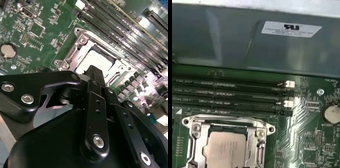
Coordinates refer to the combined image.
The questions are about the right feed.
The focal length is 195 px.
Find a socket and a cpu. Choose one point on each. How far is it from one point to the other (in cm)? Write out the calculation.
Socket: pixel (195, 149), depth ≈ 20.9 cm
Cpu: pixel (228, 149), depth ≈ 20.5 cm
Offset across the image ≈ 3.5 cm
Depth offset = 20.9 − 20.5 = 0.4 cm
Straight-line distance = √(offset across the image² + depth offset²) = √(3.5² + 0.4²) = 3.5 cm
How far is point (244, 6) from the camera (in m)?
0.068
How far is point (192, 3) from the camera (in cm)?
6.8
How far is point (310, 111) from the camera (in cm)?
21.6
